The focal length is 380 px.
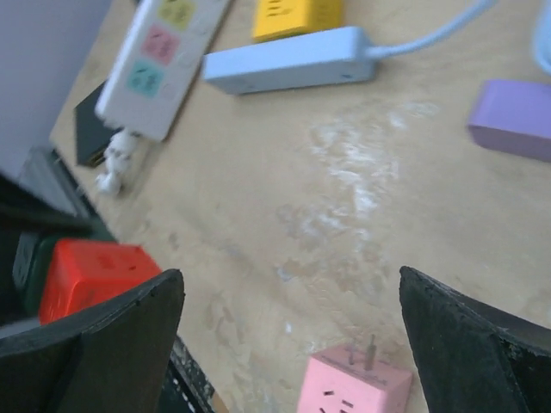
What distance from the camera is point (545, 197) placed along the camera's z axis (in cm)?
23.6

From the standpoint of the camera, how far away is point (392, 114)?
12.18 inches

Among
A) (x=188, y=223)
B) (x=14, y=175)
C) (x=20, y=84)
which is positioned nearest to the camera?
(x=188, y=223)

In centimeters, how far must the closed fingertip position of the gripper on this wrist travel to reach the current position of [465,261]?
17.2

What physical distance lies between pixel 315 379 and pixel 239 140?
0.25 m

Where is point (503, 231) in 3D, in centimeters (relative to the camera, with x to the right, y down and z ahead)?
(15.7, 1.7, 24.8)

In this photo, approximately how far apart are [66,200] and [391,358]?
0.56 m

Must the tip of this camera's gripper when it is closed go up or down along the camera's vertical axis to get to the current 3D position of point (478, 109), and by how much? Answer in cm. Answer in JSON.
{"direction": "up", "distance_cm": 8.8}

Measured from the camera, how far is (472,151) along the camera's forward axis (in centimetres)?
26.8

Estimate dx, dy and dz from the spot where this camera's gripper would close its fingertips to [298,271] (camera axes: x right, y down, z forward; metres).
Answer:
(0.015, 0.031, 0.192)

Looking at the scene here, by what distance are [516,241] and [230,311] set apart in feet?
0.86

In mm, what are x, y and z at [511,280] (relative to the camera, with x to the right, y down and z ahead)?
(158, 49, 240)

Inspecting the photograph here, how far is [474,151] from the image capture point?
26.7 cm

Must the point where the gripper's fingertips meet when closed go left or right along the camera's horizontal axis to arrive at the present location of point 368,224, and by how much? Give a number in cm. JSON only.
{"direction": "right", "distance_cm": 7.2}

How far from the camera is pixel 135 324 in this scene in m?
0.10

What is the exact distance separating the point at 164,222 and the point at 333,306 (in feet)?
0.80

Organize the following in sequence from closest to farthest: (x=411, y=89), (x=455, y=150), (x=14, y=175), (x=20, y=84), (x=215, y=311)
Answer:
(x=455, y=150) < (x=411, y=89) < (x=215, y=311) < (x=20, y=84) < (x=14, y=175)

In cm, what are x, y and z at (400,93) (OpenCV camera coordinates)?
(10.5, -9.4, 30.7)

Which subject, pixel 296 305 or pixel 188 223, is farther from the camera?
pixel 188 223

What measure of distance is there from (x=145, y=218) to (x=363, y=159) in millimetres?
298

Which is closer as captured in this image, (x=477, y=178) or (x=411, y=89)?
(x=477, y=178)

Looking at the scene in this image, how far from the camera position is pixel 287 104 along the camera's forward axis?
376mm

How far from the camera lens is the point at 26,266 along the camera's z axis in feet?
0.85

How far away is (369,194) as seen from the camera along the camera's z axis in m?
0.31

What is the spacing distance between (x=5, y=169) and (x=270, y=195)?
23.40 inches

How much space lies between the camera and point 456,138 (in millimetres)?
275

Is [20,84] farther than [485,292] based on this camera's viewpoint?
Yes
